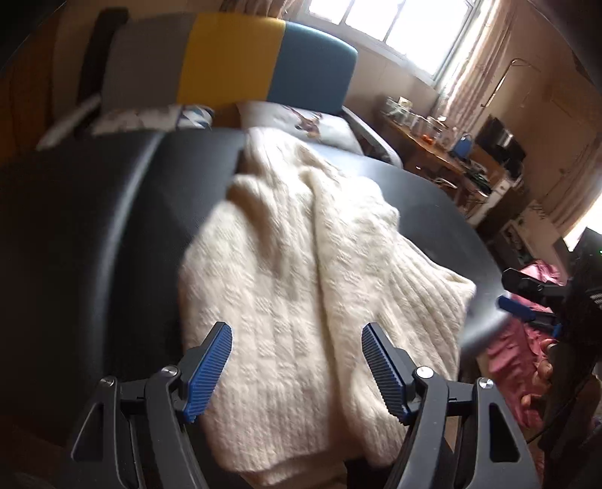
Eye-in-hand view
Input: Has point x=110, y=305 got more than 8 cm of space between it and the camera? Answer yes or no.
Output: Yes.
Input: Please compare the printed pillow near x=301, y=120 and point x=444, y=94 and say which is nearer to the camera.
Output: The printed pillow near x=301, y=120.
